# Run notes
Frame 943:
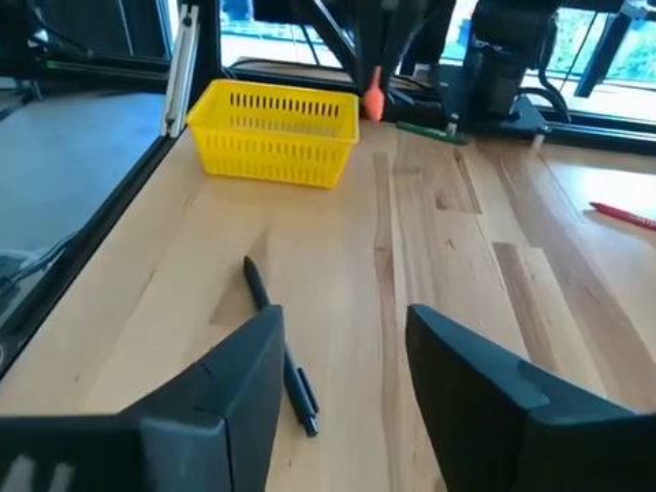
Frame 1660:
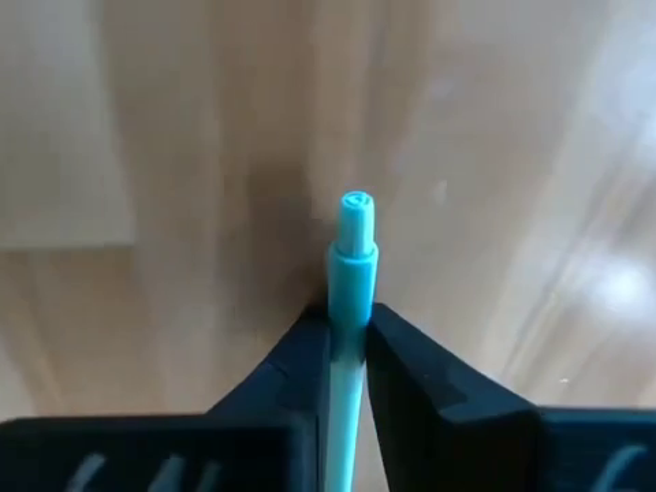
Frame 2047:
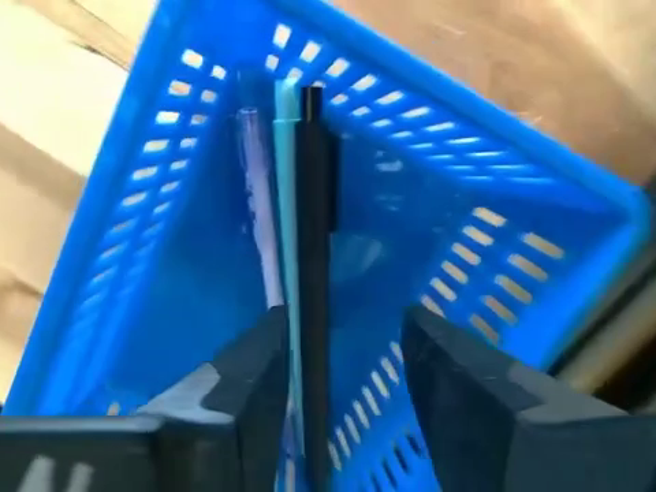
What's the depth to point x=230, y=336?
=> The estimated depth of point x=230, y=336 from the camera is 163 millimeters.
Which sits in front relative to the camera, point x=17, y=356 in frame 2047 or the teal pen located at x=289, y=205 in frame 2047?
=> Comparing how far point x=17, y=356 in frame 2047 and the teal pen located at x=289, y=205 in frame 2047 are from the camera, the nearer is the teal pen located at x=289, y=205 in frame 2047.
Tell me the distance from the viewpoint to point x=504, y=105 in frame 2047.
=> The distance from the camera to point x=504, y=105 in frame 2047 is 152 millimeters.
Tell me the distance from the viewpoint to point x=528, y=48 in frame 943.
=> Point x=528, y=48 in frame 943 has a depth from the camera of 497 millimeters.
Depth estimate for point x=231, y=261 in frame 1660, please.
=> The z-distance from the camera to point x=231, y=261 in frame 1660 is 91 millimeters.
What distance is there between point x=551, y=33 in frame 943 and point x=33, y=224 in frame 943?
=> As the crow flies, point x=551, y=33 in frame 943 to point x=33, y=224 in frame 943 is 1690 millimeters.
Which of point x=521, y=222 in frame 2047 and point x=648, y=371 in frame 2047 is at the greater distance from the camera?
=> In terms of distance to the camera, between point x=521, y=222 in frame 2047 and point x=648, y=371 in frame 2047 the larger belongs to point x=648, y=371 in frame 2047.
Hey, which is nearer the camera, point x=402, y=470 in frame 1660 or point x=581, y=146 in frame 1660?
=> In the comparison between point x=402, y=470 in frame 1660 and point x=581, y=146 in frame 1660, the closer to the camera is point x=402, y=470 in frame 1660.
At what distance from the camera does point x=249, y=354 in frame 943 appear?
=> Along the camera's viewing axis, point x=249, y=354 in frame 943 is 76 millimeters out.
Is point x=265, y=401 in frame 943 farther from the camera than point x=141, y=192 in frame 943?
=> no
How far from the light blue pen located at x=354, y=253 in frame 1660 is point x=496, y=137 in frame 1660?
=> In the real scene, point x=496, y=137 in frame 1660 and the light blue pen located at x=354, y=253 in frame 1660 are separated by 37 millimeters, point to point.
